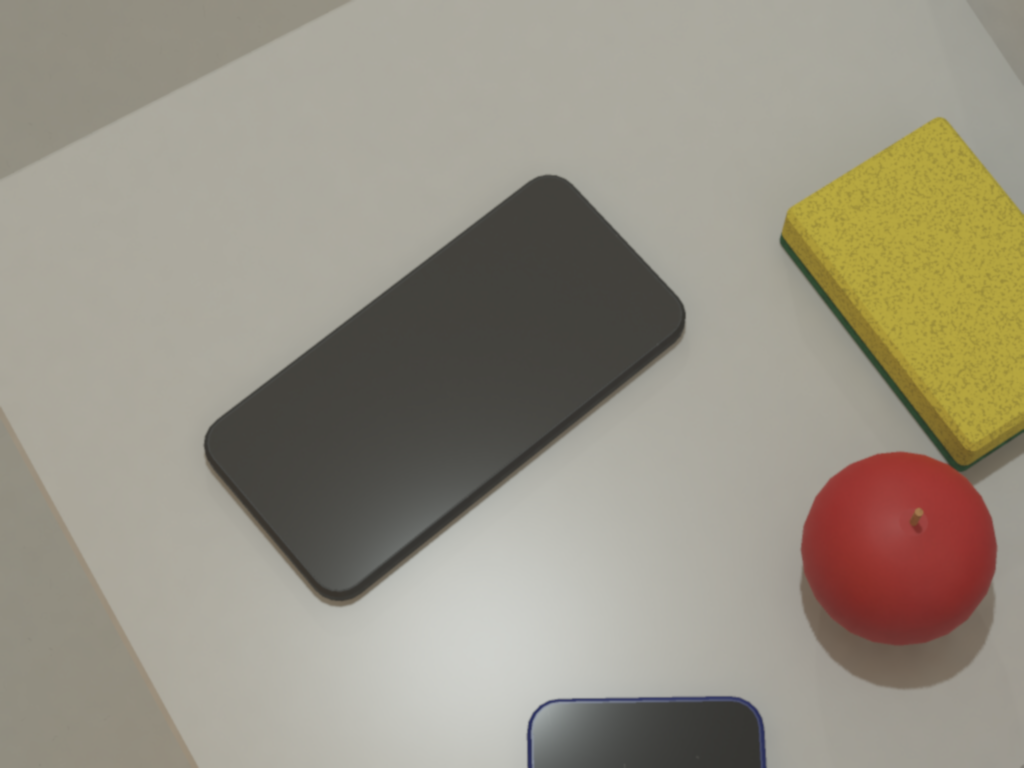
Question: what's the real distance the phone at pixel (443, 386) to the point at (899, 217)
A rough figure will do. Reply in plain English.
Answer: Estimated: 0.16 meters.

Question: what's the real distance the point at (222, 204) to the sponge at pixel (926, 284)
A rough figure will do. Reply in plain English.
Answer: Estimated: 0.24 meters.

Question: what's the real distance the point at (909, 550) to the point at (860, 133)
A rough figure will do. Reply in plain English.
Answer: Estimated: 0.18 meters.

